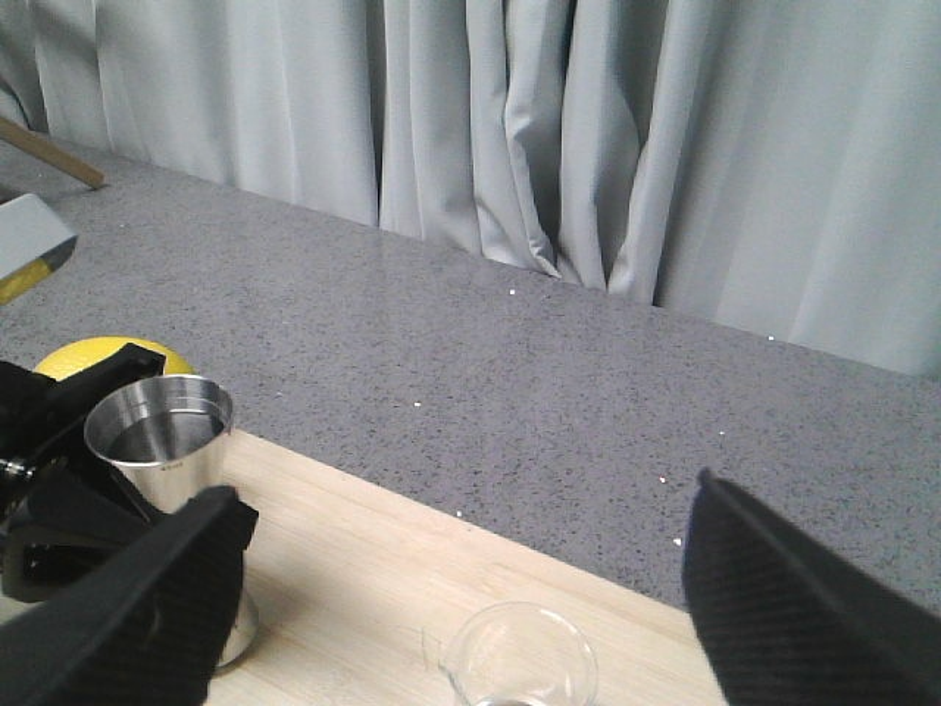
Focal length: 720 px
Looking from the camera, should the label 'the cup is on the left of the lemon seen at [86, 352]' be rejected?
=> Yes
If an outpainting tool extended the scene outward past the cup, away from the jigger, which border would grow, right or left?
=> Right
Where, left or right, would the jigger be in a top-bottom flipped copy of the picture?
=> Left
Cutting the print down the middle and keeping only the left piece, would you still have most of the lemon?
=> Yes
